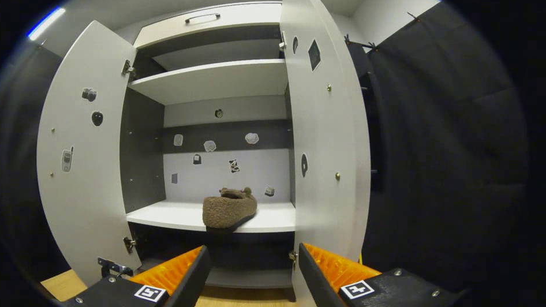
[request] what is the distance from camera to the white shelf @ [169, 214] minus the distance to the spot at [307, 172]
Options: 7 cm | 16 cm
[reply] 16 cm
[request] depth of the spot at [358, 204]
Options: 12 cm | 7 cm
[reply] 12 cm
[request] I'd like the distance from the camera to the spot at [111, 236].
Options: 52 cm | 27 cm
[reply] 27 cm
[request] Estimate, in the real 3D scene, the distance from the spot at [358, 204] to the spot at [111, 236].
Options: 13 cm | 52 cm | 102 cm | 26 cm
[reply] 52 cm
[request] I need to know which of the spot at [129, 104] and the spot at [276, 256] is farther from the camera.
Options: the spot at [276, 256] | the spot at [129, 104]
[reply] the spot at [276, 256]
